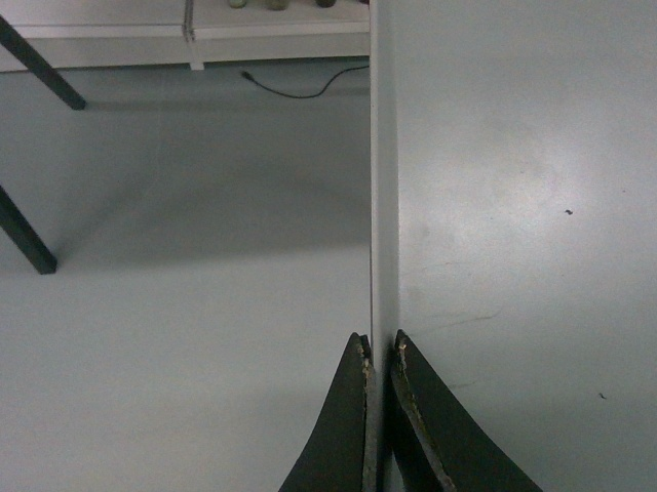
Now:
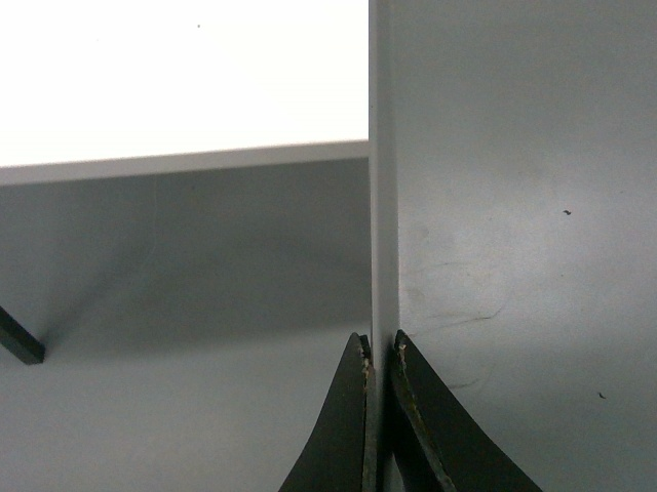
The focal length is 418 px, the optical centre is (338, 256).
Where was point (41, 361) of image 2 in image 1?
[53, 271]
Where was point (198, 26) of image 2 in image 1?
out of view
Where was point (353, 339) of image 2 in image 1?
on the gripper
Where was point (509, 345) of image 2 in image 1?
moved
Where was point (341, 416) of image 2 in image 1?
on the gripper
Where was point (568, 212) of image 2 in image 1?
moved
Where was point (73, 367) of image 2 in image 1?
[82, 276]
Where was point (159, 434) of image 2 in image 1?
[160, 333]
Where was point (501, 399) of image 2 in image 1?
moved
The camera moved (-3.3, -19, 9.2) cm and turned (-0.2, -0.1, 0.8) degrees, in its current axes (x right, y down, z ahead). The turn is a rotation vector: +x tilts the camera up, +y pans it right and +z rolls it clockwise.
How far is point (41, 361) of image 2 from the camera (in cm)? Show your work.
Match in image 1: (53, 271)
Lens distortion: small
With the camera's turn undone = (53, 271) rotated by (0.2, 0.1, -0.8) degrees = (54, 273)
Shift in y = 273 - 361 = -88 px
Pixels from centre = 273 - 256 = 17 px
Depth = (focal length × move down - pixels from centre × move ahead) / shift = (418 × (-19) - 17 × 9.2) / (-88) = (-7942 - 156.4) / (-88) = -8098.4 / (-88) = 92.0 cm
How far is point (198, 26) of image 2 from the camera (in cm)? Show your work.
Match in image 1: out of view, so can't triangulate
Depth ≈ 33.7 cm
